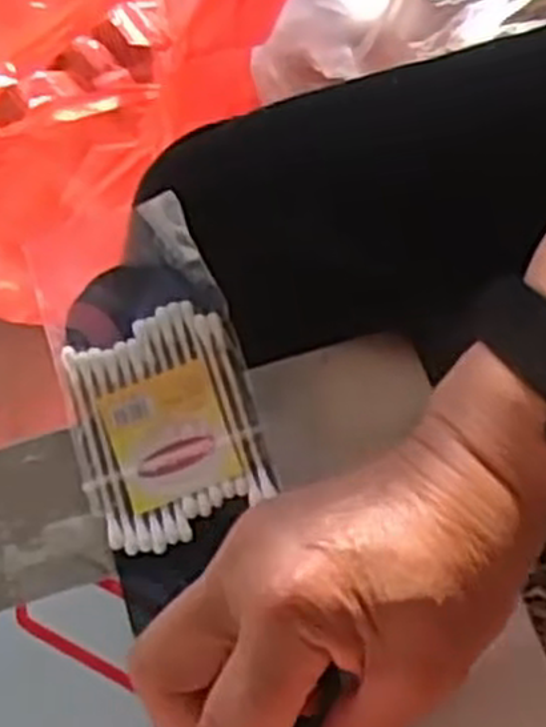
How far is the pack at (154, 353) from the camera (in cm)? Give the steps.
Endpoints: (140, 205), (216, 510)
Real size ≈ 11.3 cm
Size in the image = √((216 - 140)² + (510 - 205)²) = 314 px
Focal length ≈ 1030 px
Distance = focal length · real size / size in the image = 1030 · 11.3 / 314 = 37.1 cm
